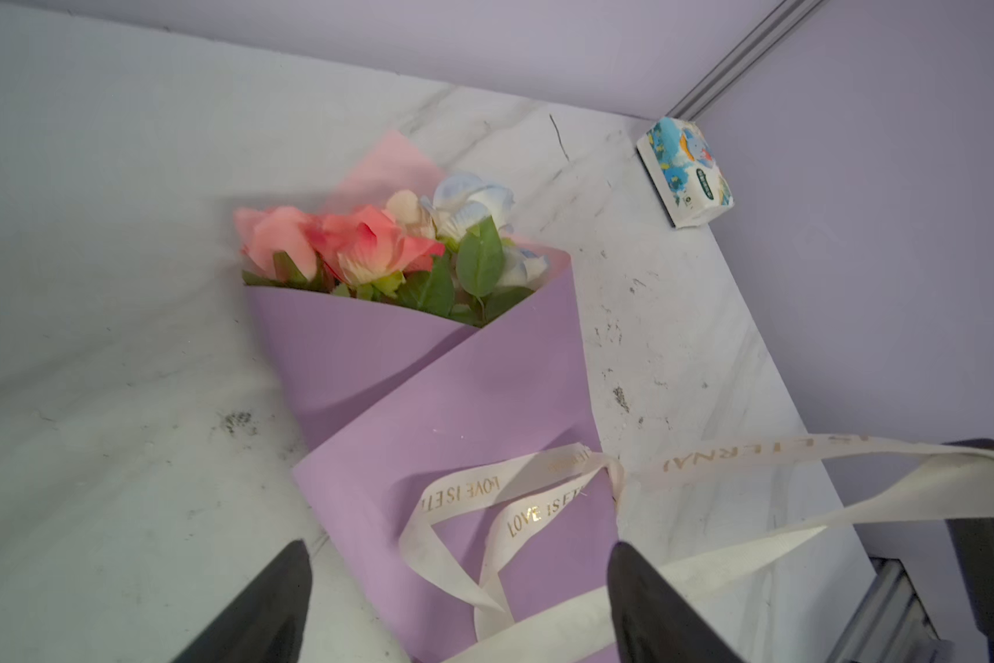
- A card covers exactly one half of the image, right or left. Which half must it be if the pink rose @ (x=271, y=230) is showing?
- Right.
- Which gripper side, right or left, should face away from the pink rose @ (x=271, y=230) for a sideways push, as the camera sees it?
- Right.
